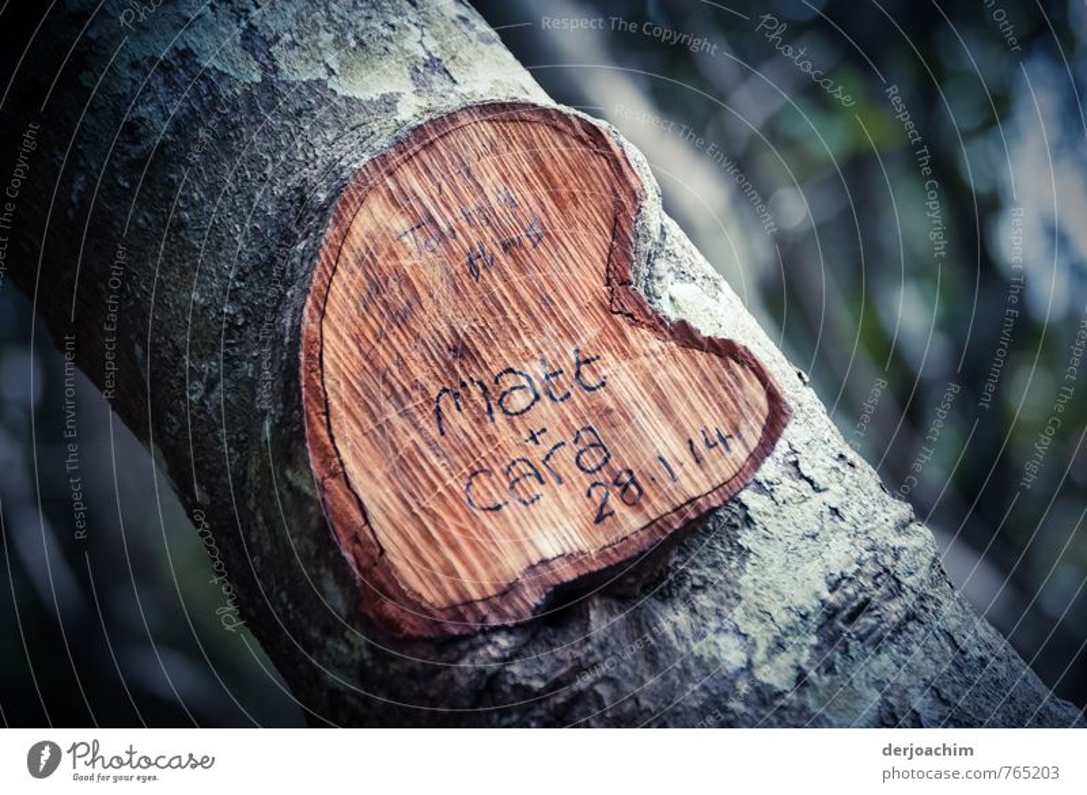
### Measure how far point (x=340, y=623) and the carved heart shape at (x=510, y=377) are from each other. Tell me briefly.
Looks like 8.9 cm.

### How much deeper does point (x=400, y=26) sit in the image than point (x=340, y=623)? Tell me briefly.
Roughly 5.6 cm farther from the camera.

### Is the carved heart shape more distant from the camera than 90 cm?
no

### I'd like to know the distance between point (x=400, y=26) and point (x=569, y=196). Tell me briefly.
The distance is about 9.7 cm.

